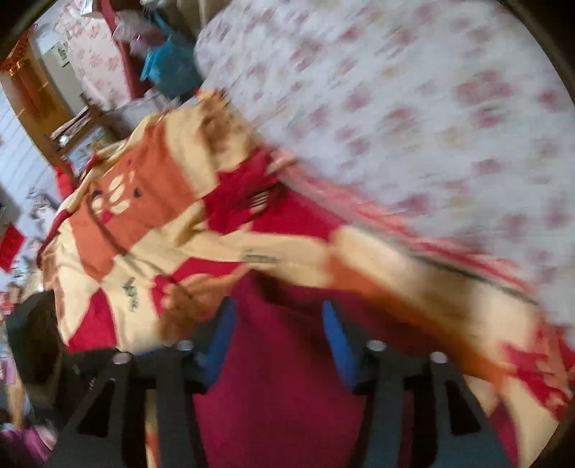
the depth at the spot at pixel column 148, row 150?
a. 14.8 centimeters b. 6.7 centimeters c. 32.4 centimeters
c
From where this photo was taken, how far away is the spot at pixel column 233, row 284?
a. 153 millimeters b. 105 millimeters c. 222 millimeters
c
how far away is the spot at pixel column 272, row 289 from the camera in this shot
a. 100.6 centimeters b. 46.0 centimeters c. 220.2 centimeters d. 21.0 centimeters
d
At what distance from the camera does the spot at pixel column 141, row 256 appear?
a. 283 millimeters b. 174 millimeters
a
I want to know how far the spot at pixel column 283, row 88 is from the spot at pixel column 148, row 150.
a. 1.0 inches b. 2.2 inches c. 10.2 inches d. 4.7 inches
c
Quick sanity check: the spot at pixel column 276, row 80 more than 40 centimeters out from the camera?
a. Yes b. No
b
